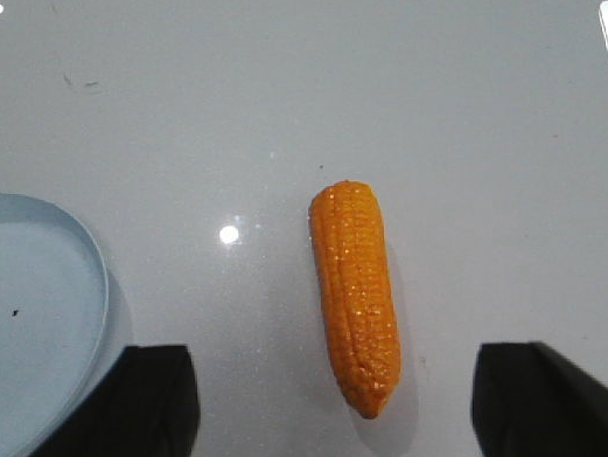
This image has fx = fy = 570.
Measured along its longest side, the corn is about 13.4 cm.
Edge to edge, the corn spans 3.8 cm.
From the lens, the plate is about 36.6 cm away.
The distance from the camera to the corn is 32.2 cm.
